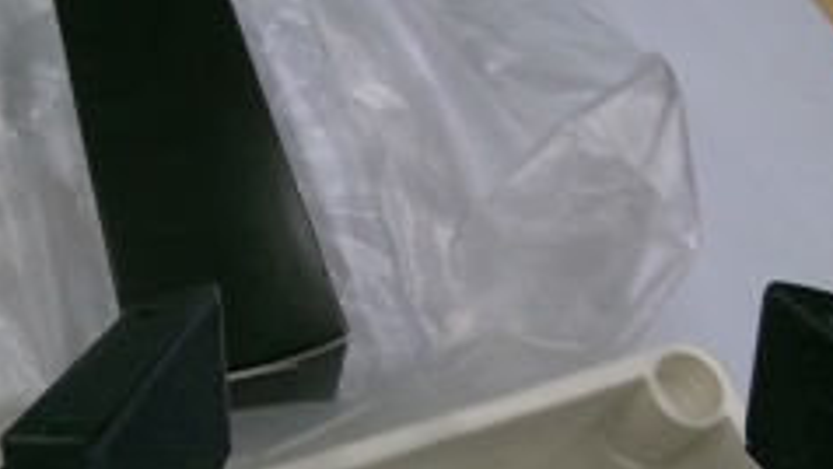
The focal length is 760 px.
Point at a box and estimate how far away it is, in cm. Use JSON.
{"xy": [180, 120], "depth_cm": 19.7}
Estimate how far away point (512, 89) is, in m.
0.245
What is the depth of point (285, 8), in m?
0.291
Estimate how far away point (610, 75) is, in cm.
24.1
